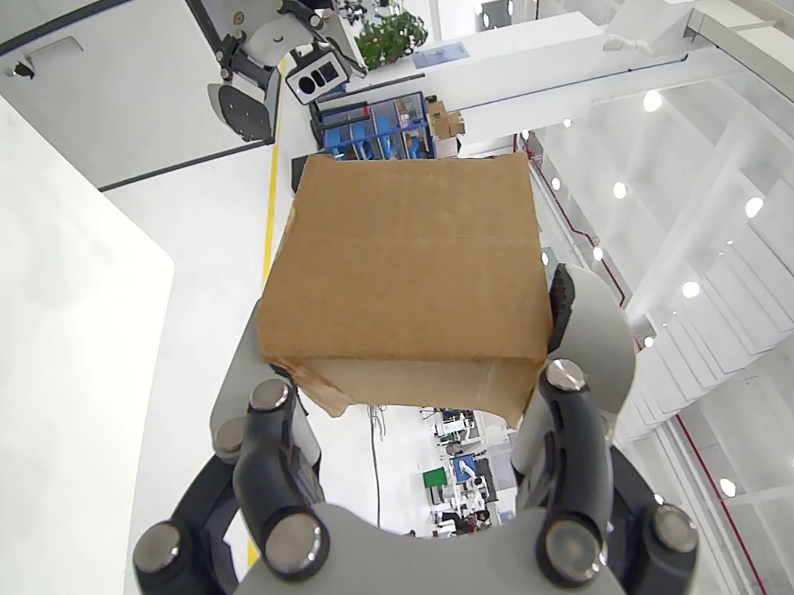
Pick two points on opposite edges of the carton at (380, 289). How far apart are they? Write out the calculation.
Actual size ≈ 8.0 cm
Endpoints: (264, 289), (547, 289)
Apparent size = 547 - 264 = 283 px
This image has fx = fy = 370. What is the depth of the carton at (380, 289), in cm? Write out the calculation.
Depth = focal length · actual size / apparent size = 370 · 8.0 / 283 = 10.5 cm
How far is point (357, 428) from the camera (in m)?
3.886
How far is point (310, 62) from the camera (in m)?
0.395
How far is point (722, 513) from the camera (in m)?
4.483
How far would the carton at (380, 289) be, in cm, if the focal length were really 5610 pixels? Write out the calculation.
Depth = focal length · actual size / apparent size = 5610 · 8.0 / 283 = 158.6 cm
